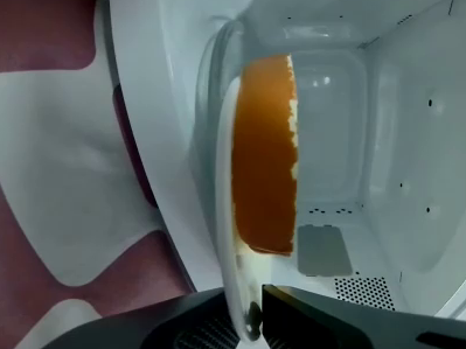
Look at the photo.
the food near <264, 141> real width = 2.4 centimetres
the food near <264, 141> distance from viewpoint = 6.2 centimetres
